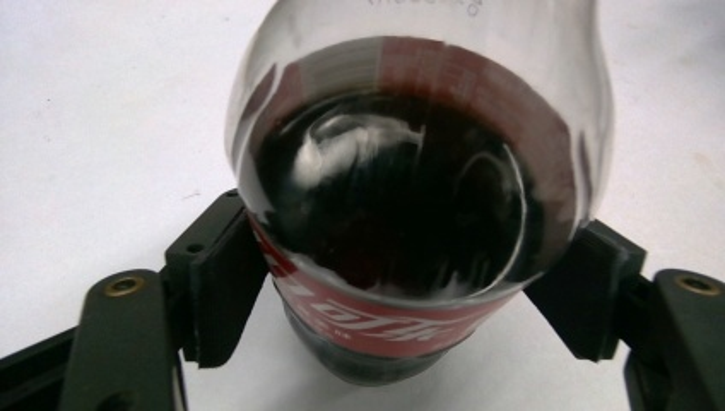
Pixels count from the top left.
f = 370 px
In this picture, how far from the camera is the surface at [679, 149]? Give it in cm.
Roughly 20.4 centimeters.

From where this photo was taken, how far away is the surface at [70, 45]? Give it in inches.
It's roughly 8.7 inches from the lens.

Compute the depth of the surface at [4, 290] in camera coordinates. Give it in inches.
5.7 inches from the camera.

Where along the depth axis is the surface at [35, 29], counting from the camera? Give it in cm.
The depth is 22.6 centimeters.

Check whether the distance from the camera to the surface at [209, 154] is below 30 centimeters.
yes

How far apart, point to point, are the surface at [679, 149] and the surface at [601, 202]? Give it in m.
Approximately 0.071 meters.

